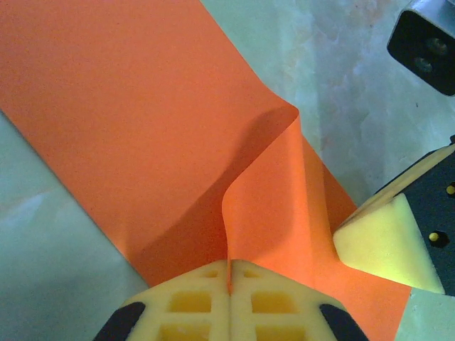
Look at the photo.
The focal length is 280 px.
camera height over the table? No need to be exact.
Around 0.09 metres
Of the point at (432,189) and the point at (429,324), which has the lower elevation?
The point at (429,324)
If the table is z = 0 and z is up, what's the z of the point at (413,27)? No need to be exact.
Around 0.05 metres
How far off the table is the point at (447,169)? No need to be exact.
Around 0.05 metres
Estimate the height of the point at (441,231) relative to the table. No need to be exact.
Around 0.04 metres
